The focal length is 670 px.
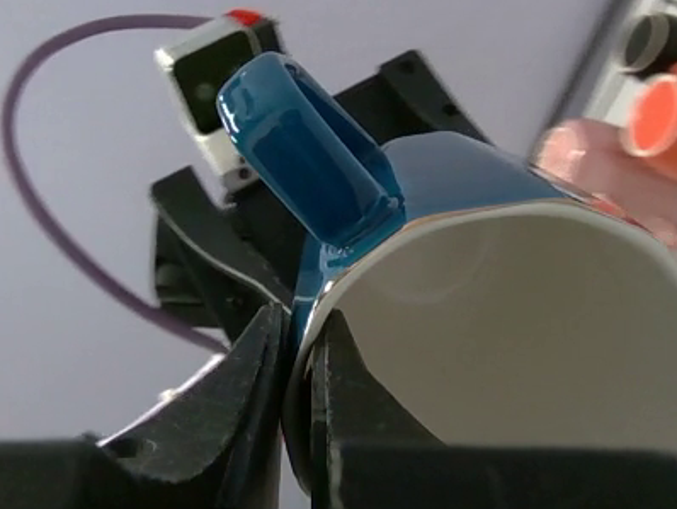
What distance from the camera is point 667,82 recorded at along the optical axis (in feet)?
1.449

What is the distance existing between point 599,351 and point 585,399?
0.040 ft

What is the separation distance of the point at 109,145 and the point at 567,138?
463 millimetres

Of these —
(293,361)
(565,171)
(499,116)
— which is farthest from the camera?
(499,116)

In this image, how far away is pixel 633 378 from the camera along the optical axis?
15.6cm

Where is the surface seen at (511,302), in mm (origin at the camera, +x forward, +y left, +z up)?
(184, -47, -13)

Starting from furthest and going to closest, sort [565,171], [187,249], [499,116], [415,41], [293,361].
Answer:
[499,116] > [415,41] > [565,171] > [187,249] > [293,361]

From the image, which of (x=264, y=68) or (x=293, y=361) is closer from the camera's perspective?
(x=293, y=361)

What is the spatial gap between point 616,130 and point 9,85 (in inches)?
22.85

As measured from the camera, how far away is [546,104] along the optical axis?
0.779 metres

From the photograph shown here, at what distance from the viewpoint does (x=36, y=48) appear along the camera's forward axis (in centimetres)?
66.3

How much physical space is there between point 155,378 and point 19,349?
16.4 centimetres

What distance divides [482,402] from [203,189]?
0.153 meters

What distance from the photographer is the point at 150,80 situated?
689 mm

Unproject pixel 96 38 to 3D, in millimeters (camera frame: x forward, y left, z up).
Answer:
(666, 246, 220)

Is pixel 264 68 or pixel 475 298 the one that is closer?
pixel 264 68

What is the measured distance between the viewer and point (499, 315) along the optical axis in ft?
0.611

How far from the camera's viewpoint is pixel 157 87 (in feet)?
2.270

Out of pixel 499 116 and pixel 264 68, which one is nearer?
pixel 264 68

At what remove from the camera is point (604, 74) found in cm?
73.0

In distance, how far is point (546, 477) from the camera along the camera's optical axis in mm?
33

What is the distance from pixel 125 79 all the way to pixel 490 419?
616 millimetres

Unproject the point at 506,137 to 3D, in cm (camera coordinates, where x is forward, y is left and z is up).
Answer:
(78.7, -19.7, 13.9)
